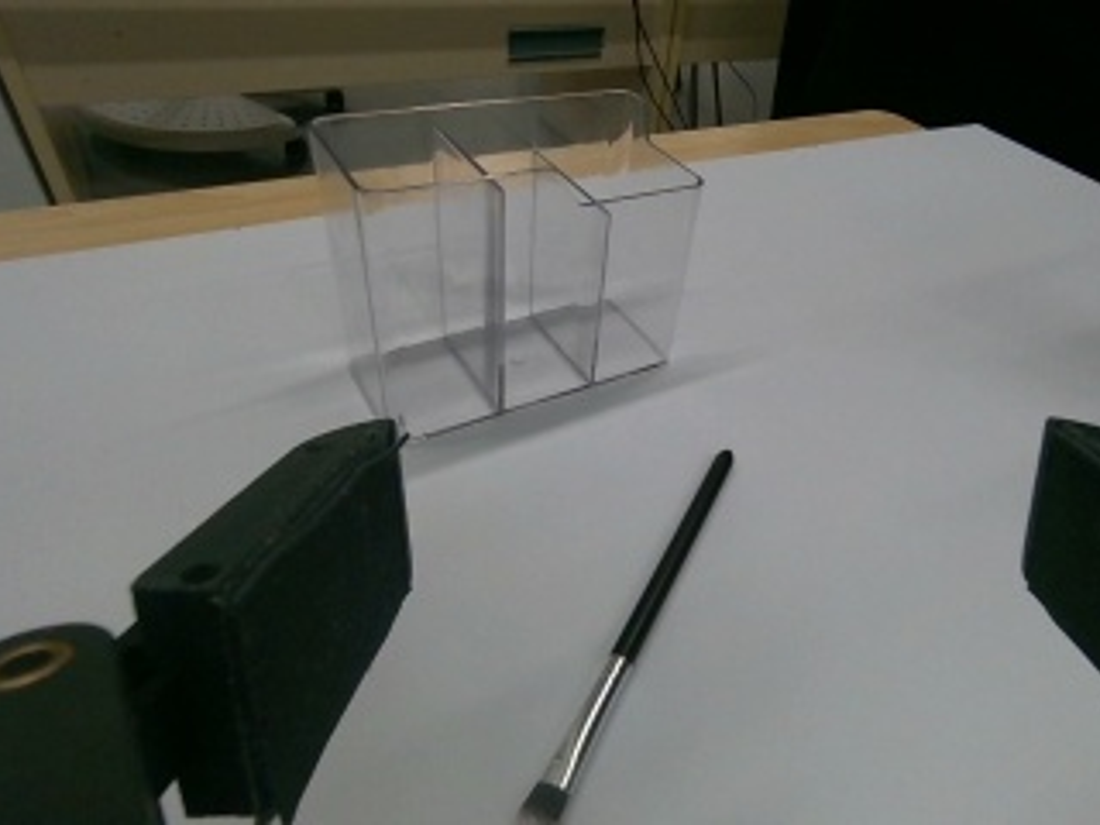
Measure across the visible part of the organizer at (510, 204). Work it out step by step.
Actual span ≈ 11.4 cm
Opposite edges: (493, 100), (547, 397)
Apparent span = √((547 - 493)² + (397 - 100)²) = 302 px
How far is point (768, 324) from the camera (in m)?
0.371
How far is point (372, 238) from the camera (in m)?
0.223
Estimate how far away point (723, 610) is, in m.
0.240
